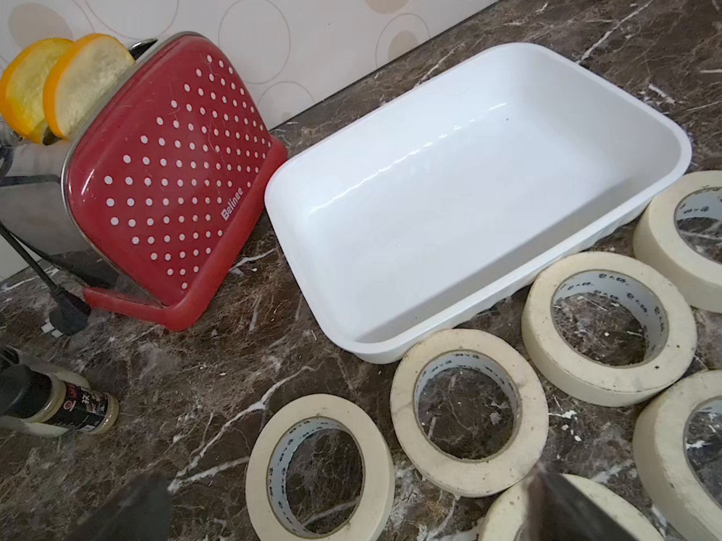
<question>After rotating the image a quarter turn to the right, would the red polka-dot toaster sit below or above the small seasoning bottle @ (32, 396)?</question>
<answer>below</answer>
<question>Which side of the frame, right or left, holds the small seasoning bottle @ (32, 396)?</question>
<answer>left</answer>
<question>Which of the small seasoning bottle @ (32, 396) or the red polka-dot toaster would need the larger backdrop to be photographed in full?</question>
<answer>the red polka-dot toaster</answer>
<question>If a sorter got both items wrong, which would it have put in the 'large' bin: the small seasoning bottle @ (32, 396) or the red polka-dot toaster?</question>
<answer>the small seasoning bottle</answer>
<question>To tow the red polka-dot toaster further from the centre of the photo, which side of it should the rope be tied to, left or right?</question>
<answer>left</answer>
